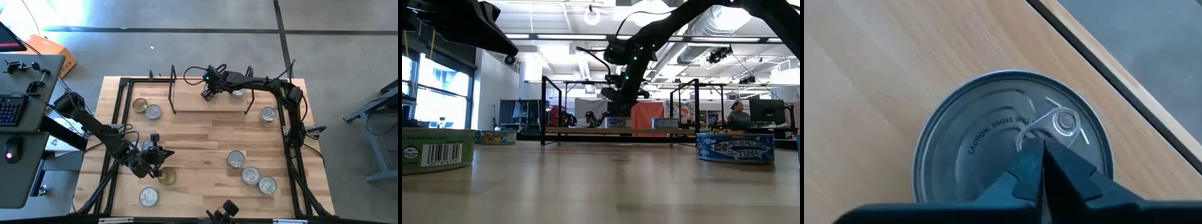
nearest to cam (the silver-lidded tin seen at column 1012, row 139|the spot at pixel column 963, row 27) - The silver-lidded tin seen at column 1012, row 139
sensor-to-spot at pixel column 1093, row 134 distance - 0.118 m
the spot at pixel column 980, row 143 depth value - 0.117 m
